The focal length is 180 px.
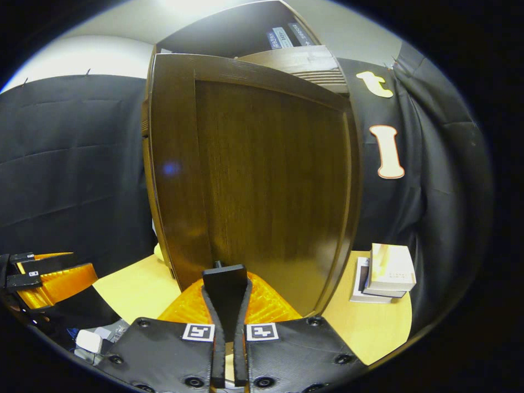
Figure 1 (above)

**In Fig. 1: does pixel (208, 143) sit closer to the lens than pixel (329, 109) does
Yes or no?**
yes

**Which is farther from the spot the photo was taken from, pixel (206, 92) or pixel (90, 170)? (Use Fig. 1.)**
pixel (90, 170)

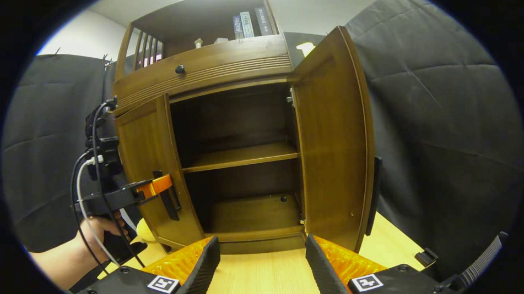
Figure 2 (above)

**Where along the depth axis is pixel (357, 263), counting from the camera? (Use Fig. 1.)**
approximately 553 millimetres

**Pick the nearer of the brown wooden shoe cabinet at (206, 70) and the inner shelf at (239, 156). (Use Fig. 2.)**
the brown wooden shoe cabinet

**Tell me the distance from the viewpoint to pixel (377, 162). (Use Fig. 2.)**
approximately 158 millimetres

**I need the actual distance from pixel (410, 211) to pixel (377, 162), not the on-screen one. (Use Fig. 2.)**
approximately 1077 millimetres

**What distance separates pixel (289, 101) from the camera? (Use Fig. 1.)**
approximately 159 millimetres

